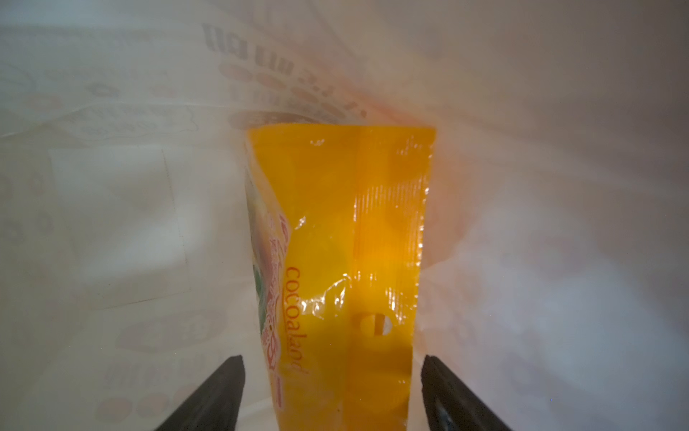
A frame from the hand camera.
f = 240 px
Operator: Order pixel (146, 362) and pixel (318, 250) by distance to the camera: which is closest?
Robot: Pixel (318, 250)
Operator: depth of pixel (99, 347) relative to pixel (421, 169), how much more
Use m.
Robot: 0.105 metres
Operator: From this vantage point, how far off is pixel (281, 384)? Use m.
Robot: 0.087 metres
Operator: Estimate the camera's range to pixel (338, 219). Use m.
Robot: 0.084 metres
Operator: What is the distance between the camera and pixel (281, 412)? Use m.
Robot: 0.089 metres
